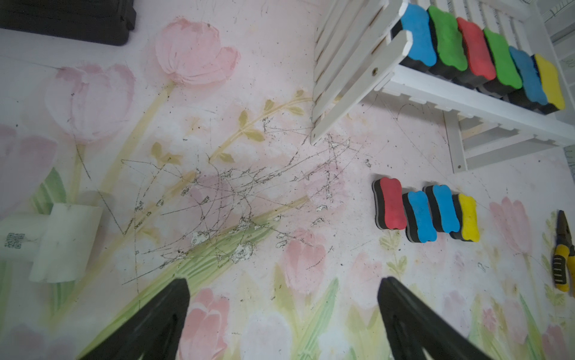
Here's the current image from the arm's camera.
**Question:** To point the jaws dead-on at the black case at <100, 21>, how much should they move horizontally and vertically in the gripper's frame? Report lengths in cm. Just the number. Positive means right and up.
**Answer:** (-20.5, 13.0)

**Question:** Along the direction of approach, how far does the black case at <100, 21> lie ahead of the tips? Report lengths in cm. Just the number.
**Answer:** 21.2

